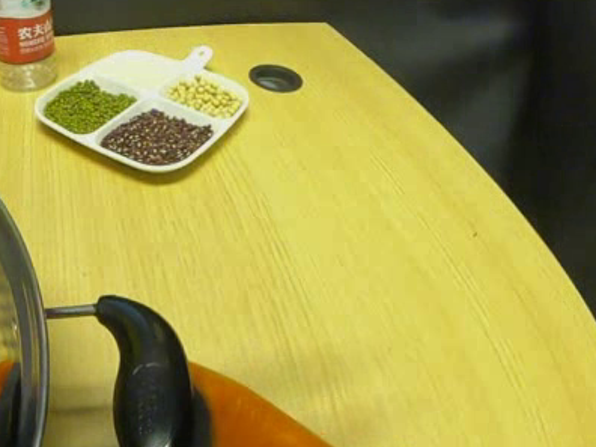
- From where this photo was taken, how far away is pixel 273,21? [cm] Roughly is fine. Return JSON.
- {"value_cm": 57}
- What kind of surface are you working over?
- A light wood-grain table.
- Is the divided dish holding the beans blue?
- No, it's white.
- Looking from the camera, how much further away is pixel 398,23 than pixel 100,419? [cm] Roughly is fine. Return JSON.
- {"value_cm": 42}
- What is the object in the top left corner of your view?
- It's a clear plastic bottle with a red label.
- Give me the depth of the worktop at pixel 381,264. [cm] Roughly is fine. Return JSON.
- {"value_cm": 32}
